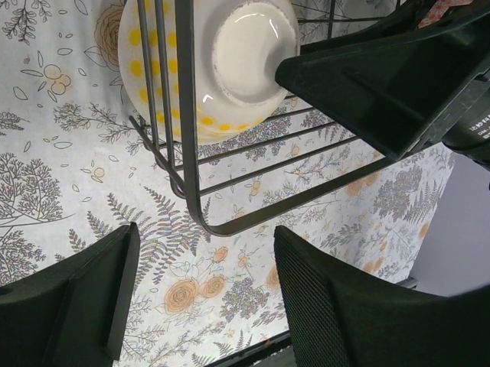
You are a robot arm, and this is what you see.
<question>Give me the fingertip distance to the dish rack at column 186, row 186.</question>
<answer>about 2.0 centimetres</answer>
